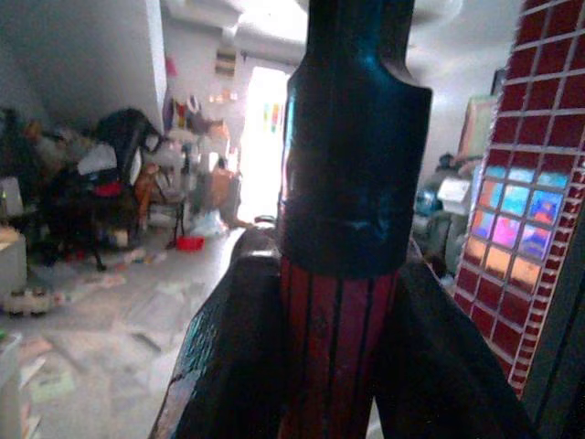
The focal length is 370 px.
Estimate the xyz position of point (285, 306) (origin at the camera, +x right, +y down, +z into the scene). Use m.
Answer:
(-0.002, 0.016, 0.067)

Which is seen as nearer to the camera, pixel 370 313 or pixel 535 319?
pixel 370 313

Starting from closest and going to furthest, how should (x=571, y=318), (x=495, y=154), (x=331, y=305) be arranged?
(x=331, y=305)
(x=571, y=318)
(x=495, y=154)

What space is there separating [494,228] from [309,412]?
0.618m

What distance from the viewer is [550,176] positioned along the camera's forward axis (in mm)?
517

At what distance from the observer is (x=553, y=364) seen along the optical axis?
0.522 metres

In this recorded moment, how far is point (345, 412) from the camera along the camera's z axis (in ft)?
0.226

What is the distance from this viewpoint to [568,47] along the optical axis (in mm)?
507

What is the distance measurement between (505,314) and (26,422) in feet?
4.133

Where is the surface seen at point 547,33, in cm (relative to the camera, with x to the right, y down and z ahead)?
(36.1, -26.5, 53.8)

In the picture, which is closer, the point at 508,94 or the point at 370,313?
the point at 370,313

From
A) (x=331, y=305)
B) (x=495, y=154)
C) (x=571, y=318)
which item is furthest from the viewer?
(x=495, y=154)

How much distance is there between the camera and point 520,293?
541mm

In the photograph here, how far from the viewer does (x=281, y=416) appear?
0.230ft

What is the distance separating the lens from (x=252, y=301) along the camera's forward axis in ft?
0.214

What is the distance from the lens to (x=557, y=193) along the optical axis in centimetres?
50.6

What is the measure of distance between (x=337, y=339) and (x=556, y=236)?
557 millimetres

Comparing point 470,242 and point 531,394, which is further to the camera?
point 470,242

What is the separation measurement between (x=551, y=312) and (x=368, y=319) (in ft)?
1.871

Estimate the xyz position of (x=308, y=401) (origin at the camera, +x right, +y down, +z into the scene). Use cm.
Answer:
(0.2, 3.4, 7.0)

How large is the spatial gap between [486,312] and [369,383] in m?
0.621

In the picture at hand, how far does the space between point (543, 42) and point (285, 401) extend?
66.0cm

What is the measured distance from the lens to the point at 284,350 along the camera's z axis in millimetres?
68
